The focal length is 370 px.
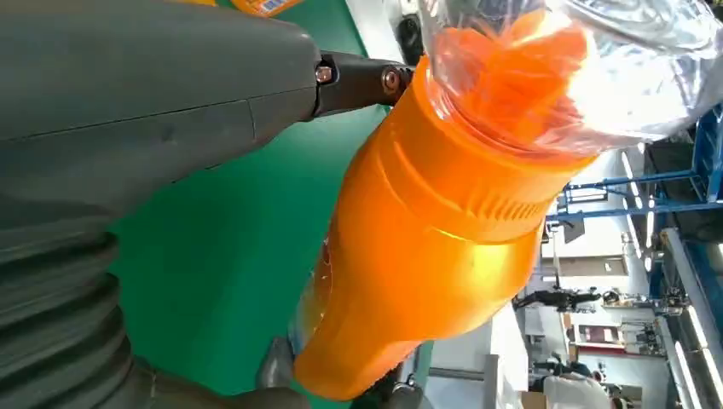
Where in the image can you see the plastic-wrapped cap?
(545, 69)

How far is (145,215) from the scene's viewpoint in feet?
1.076
